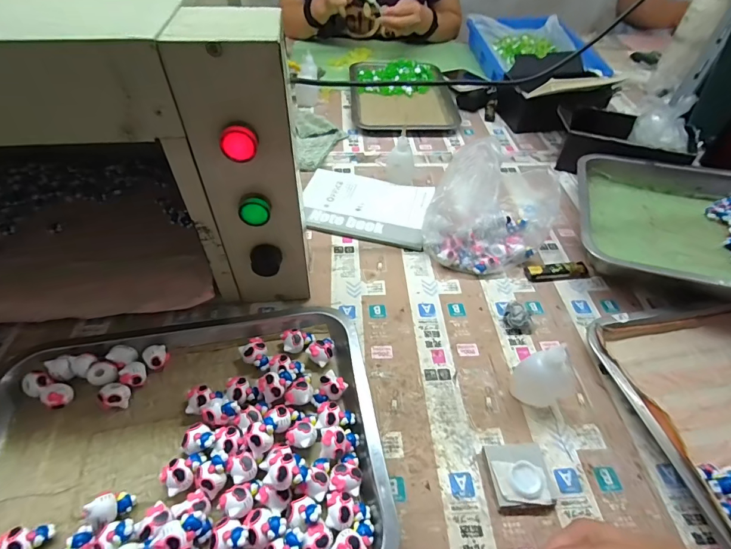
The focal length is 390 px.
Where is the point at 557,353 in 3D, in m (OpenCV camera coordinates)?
(0.169, 0.069, 0.340)

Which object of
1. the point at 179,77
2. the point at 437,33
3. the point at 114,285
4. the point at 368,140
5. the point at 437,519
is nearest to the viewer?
the point at 179,77

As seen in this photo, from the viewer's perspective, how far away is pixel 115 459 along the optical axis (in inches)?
13.31

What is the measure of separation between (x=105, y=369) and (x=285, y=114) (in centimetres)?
29.6

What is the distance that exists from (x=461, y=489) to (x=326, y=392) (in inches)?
5.64

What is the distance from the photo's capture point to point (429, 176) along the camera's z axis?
642 mm

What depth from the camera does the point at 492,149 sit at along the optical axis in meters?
0.498

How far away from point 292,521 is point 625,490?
0.285m

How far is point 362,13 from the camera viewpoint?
0.953 m

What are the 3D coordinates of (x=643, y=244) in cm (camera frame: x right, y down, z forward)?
(38.1, -4.0, 53.2)

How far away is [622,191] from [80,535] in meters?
0.742

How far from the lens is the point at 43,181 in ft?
1.823

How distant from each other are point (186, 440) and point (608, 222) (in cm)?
59.4

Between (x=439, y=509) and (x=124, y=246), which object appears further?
(x=124, y=246)

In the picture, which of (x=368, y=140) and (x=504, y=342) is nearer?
(x=504, y=342)

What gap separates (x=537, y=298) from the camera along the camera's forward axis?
18.92 inches

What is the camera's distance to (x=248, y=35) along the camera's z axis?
26.5 cm

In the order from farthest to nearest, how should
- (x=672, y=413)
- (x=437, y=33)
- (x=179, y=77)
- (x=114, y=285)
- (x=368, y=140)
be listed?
1. (x=437, y=33)
2. (x=368, y=140)
3. (x=114, y=285)
4. (x=672, y=413)
5. (x=179, y=77)

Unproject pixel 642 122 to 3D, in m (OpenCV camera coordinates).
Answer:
(0.400, -0.220, 0.561)

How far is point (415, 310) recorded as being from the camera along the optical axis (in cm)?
46.1

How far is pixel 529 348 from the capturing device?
433 millimetres

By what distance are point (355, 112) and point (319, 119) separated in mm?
74

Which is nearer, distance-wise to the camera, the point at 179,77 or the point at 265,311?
the point at 179,77
